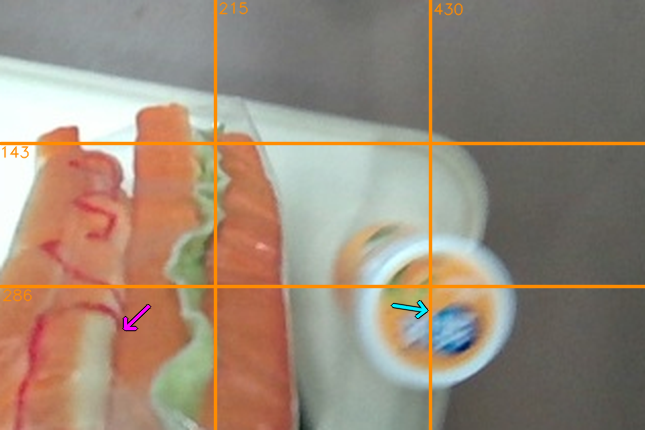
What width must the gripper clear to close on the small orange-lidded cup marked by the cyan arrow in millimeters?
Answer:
The small orange-lidded cup marked by the cyan arrow: about 59 millimeters.
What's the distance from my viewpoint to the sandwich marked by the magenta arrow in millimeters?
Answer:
That's 113 millimeters.
